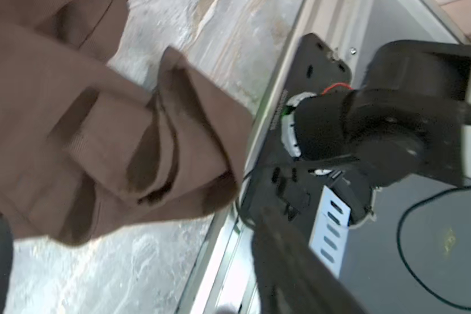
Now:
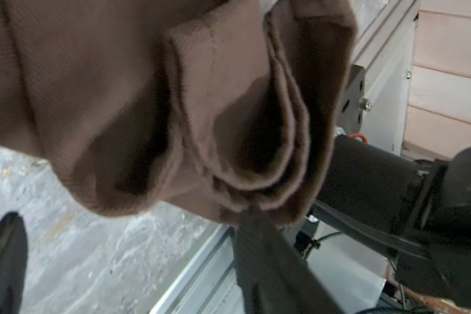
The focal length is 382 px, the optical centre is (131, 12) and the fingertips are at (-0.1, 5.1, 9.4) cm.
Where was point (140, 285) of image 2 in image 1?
[169, 280]
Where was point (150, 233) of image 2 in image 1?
[155, 246]
